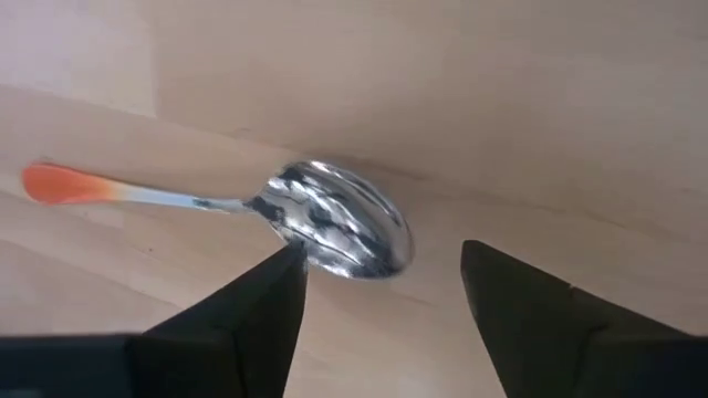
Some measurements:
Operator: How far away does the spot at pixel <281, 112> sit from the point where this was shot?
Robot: 12.9 cm from the camera.
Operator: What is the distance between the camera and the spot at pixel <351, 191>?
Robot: Around 11.5 cm.
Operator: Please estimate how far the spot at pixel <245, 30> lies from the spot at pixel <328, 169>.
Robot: roughly 5.7 cm
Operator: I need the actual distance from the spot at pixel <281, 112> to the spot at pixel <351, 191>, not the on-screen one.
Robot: Estimated: 4.1 cm.
